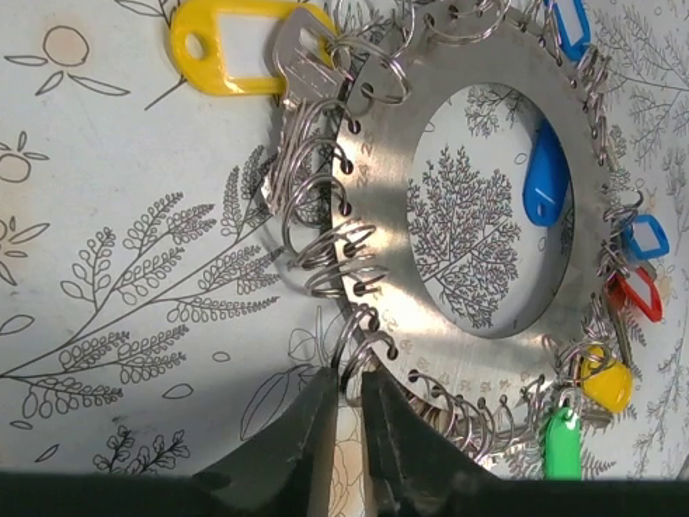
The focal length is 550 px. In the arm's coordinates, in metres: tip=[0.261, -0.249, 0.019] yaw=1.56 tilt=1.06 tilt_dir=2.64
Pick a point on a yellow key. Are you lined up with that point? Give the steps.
Yellow key: at (606, 387)
Spot straight below the gripper: (328, 379)
Error right in the picture ≈ 0.151 m
Error up in the picture ≈ -0.014 m
Picture right, in the arm's axes = (cos(yaw), sin(yaw)) = (cos(1.56), sin(1.56)) = (0.011, 1.000)
Picture up, in the arm's axes = (-sin(yaw), cos(yaw)) = (-1.000, 0.011)
Move = error right * picture right + error up * picture up = 0.151 * (0.011, 1.000) + (-0.014) * (-1.000, 0.011) = (0.016, 0.151) m
New position = tip + move = (0.261, -0.249) + (0.016, 0.151) = (0.277, -0.098) m
Distance to move = sqrt(0.016^2 + 0.151^2) = 0.152 m
Lined up (within 0.02 m)? 0.152 >= 0.02, so no
